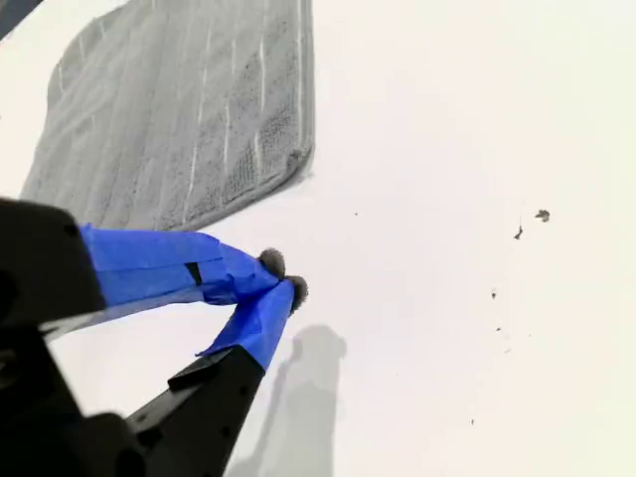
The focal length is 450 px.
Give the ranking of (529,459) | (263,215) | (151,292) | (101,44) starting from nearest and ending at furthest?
(151,292) → (529,459) → (263,215) → (101,44)

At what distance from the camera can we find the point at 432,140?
176 millimetres

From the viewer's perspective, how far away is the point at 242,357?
0.100m

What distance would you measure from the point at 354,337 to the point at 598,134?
4.04 inches

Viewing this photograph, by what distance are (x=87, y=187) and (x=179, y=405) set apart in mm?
265

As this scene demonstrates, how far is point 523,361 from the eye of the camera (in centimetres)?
12.6

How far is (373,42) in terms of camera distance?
0.218 metres

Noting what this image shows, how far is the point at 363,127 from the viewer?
19.8 cm

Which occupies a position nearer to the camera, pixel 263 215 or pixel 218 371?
pixel 218 371

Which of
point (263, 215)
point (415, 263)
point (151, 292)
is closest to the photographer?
point (151, 292)

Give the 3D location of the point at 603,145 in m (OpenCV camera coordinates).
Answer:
(0.087, -0.029, 0.140)

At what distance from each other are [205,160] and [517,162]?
0.511 ft

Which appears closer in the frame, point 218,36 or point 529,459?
point 529,459

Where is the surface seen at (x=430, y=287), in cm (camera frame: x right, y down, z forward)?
(3.7, 1.7, 15.0)

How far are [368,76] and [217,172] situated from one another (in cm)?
8.9

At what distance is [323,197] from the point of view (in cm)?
19.2

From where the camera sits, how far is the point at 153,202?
25.1 centimetres

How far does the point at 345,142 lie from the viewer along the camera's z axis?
199mm

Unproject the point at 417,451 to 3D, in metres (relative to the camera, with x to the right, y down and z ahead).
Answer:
(0.028, 0.062, 0.131)

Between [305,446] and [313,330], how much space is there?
1.55 inches

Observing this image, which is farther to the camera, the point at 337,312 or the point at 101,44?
the point at 101,44

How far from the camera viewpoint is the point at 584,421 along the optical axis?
113mm

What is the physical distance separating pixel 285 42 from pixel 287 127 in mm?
62
